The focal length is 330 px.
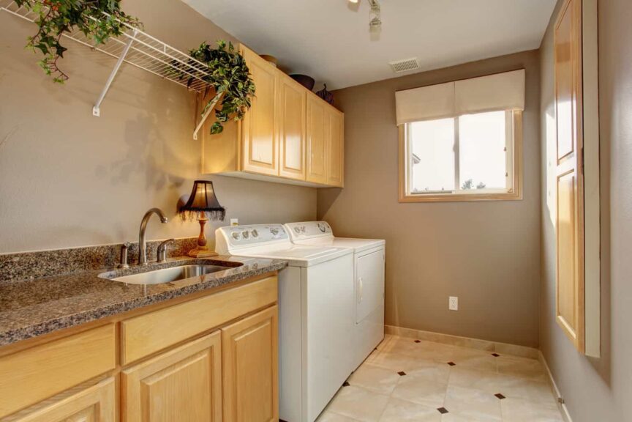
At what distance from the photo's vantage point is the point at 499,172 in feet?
9.07

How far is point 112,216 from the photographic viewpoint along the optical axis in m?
1.62

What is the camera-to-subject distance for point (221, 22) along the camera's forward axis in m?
2.20

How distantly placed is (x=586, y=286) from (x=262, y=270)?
1.37 meters

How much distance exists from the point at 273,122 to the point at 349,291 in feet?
4.17

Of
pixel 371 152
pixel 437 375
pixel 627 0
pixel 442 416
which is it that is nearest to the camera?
pixel 627 0

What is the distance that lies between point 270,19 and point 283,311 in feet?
6.05

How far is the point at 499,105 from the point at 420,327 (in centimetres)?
200

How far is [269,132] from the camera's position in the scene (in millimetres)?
2215

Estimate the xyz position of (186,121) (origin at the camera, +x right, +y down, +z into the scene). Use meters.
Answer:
(-0.79, -0.55, 2.02)

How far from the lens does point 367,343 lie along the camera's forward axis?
264cm

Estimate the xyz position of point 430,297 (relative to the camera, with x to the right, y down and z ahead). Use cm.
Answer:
(103, 78, 297)

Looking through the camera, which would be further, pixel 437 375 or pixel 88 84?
pixel 437 375

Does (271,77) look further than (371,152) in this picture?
No

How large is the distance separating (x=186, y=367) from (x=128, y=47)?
1.34 m

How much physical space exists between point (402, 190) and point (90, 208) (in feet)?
7.92

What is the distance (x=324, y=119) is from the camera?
2.95 meters

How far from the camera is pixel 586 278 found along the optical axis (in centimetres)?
134

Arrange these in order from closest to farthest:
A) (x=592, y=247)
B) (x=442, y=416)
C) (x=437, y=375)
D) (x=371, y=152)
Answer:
(x=592, y=247) → (x=442, y=416) → (x=437, y=375) → (x=371, y=152)

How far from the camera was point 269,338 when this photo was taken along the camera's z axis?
168 centimetres

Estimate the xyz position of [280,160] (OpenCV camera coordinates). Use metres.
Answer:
(-0.25, -0.36, 2.33)

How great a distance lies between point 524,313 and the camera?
8.69ft

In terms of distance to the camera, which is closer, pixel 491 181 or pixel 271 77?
pixel 271 77
